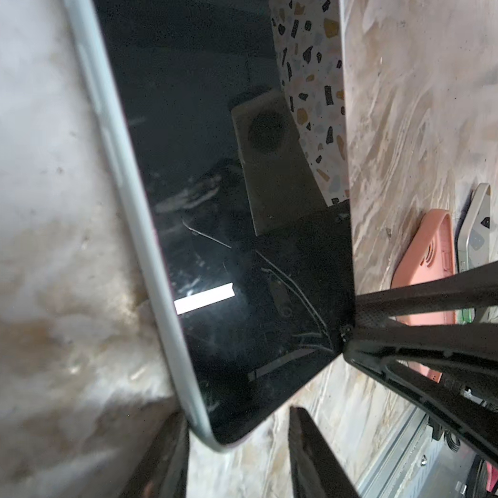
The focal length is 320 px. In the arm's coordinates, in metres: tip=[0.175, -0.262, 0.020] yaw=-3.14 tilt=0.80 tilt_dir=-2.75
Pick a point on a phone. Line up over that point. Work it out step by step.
Phone: pixel (242, 237)
Where the gripper would land: (223, 424)
Offset right in the picture ≈ 0.008 m
Offset up in the picture ≈ 0.053 m
Picture right, in the arm's axes = (cos(yaw), sin(yaw)) = (cos(-3.14), sin(-3.14)) = (-1.000, -0.002)
Picture up, in the arm's axes = (-sin(yaw), cos(yaw)) = (0.002, -1.000)
Move = offset right * picture right + offset up * picture up = 0.008 * (-1.000, -0.002) + 0.053 * (0.002, -1.000) = (-0.008, -0.053) m
Target = tip + move = (0.175, -0.262) + (-0.008, -0.053) = (0.167, -0.315) m
Distance to move = sqrt((-0.008)^2 + (-0.053)^2) = 0.054 m
Lined up already (within 0.02 m)? 0.054 >= 0.02, so no
